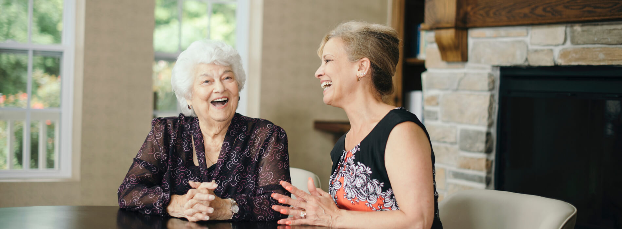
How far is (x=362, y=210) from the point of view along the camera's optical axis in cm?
143

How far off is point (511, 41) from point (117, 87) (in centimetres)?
268

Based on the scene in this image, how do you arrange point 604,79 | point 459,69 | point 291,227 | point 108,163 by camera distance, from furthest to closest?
point 108,163 > point 459,69 > point 604,79 > point 291,227

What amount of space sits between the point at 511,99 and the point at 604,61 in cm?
48

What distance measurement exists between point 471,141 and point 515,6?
744 millimetres

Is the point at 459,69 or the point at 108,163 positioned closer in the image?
the point at 459,69

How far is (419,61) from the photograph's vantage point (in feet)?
11.7

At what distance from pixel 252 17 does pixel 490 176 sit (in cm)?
231

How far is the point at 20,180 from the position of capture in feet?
10.4

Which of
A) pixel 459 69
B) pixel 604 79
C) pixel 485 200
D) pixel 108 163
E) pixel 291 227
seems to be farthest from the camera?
pixel 108 163

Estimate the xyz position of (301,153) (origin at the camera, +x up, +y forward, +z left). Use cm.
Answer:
(-34, 391, 8)

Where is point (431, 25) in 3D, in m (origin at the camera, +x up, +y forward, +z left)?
(0.50, 2.50, -0.67)

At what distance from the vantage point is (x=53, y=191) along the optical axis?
10.6 ft

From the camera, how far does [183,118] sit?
1777mm

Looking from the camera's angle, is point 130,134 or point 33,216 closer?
point 33,216

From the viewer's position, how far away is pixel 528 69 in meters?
2.32

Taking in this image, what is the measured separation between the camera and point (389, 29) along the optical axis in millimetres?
1556

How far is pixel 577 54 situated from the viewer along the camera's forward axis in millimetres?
2104

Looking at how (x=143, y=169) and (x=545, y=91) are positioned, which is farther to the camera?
(x=545, y=91)

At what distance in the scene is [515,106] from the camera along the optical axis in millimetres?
2391

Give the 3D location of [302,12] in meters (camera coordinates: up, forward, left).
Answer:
(0.88, 3.85, 0.07)

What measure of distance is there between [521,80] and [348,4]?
6.61ft

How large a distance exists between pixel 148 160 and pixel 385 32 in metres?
0.94
